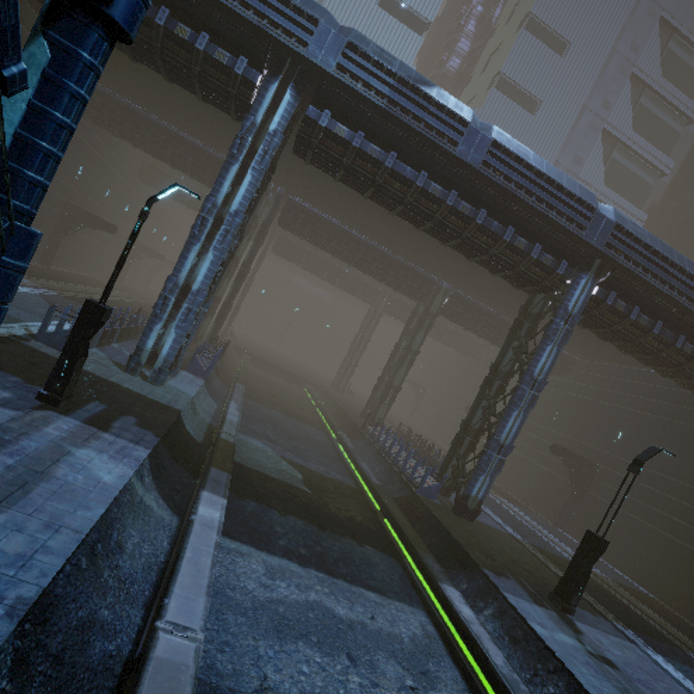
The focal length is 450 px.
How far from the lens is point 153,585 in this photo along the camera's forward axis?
291 inches

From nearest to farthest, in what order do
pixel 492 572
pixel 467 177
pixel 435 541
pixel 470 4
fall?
pixel 492 572 → pixel 435 541 → pixel 467 177 → pixel 470 4

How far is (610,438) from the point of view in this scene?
29.6 meters

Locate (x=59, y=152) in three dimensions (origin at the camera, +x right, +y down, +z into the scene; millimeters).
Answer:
(-2283, -1537, 3640)

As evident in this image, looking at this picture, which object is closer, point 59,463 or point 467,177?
point 59,463

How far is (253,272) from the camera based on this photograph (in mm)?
45033

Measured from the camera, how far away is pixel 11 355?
11753 millimetres

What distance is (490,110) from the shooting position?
143ft

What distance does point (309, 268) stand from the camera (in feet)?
153

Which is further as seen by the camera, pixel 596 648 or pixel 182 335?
pixel 182 335

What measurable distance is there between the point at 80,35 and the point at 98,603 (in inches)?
262

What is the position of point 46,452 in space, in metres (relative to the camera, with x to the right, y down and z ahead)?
(-5.35, 1.89, 7.86)

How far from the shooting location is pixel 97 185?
36.5 metres

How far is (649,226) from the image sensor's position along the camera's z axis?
53.4 meters

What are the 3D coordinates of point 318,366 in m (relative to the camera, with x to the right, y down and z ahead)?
(-4.83, 3.50, 76.45)

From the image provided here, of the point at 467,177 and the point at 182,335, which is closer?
the point at 182,335

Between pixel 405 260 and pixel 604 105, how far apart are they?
99.0 ft

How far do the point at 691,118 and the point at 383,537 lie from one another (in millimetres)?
55798

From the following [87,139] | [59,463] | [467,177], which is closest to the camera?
[59,463]

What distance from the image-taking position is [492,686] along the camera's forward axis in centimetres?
881

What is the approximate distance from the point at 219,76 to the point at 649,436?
2926cm

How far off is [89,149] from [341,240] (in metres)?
19.0

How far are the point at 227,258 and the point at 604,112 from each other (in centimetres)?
4511
